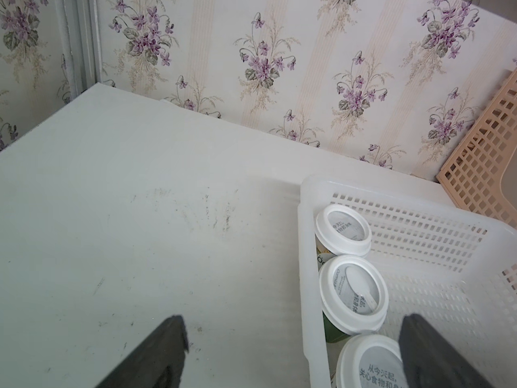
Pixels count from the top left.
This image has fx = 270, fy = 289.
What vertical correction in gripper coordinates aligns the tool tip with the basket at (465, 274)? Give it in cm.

22.6 centimeters down

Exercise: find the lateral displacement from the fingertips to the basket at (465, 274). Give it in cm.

26.0 centimeters right

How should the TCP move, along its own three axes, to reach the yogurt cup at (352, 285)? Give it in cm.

5.7 centimeters right; 12.5 centimeters down; 13.0 centimeters forward

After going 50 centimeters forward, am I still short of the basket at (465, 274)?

No

